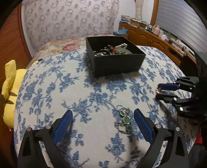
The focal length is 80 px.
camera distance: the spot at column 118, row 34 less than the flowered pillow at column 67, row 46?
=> No.
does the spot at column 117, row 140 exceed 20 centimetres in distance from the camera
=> No.
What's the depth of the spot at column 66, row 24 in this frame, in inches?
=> About 48.7 inches from the camera.
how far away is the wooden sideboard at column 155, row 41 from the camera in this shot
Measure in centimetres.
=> Roughly 102.1 centimetres.
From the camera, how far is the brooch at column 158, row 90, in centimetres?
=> That's 16.7 centimetres.
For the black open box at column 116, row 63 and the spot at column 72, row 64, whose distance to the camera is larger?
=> I think the spot at column 72, row 64.
